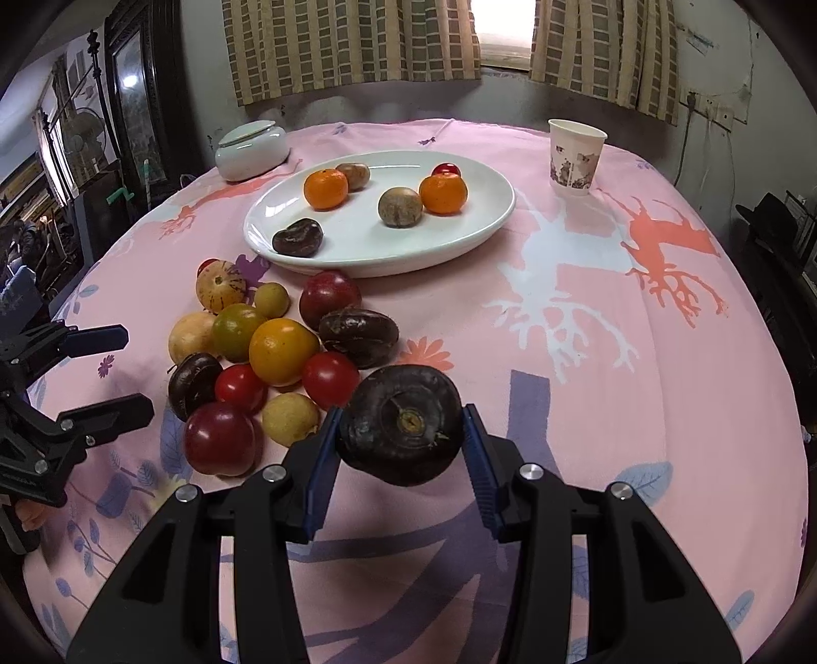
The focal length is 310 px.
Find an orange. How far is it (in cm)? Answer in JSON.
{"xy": [325, 187], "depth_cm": 28.4}
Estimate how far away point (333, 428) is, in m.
0.102
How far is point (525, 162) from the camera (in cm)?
36.8
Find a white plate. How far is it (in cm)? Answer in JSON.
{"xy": [358, 245], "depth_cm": 25.5}
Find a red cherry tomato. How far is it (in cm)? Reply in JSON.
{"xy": [330, 377], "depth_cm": 15.0}
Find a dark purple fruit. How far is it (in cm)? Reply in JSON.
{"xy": [401, 425], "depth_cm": 10.3}
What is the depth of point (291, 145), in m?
0.518
